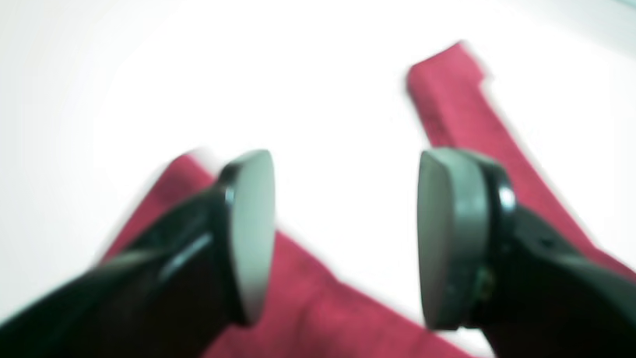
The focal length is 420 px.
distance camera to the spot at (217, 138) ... 253 millimetres.
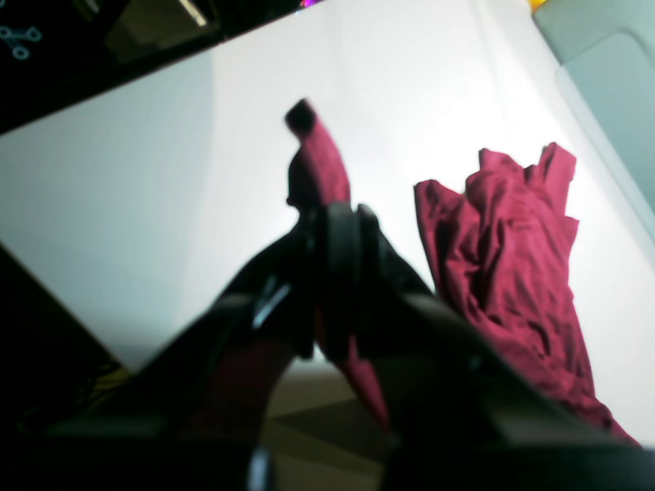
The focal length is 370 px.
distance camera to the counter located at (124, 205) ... 245 millimetres.
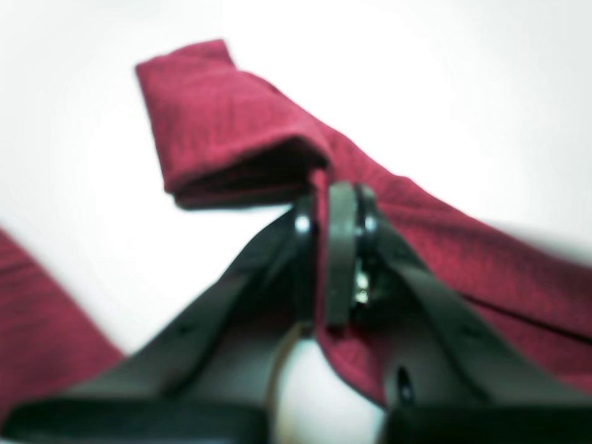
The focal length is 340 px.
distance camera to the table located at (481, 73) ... 136 millimetres.
